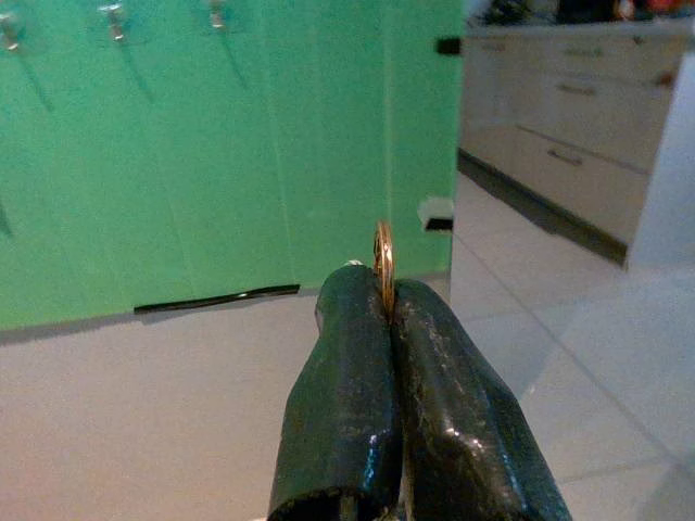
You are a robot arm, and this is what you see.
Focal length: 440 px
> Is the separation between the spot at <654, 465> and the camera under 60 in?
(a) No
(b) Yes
b
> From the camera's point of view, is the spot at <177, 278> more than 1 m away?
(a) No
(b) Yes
a
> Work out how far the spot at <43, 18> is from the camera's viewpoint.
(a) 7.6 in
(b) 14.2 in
b
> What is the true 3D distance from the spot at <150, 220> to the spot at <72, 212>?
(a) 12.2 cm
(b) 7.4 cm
b
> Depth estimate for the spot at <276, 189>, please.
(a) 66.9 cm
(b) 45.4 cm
b
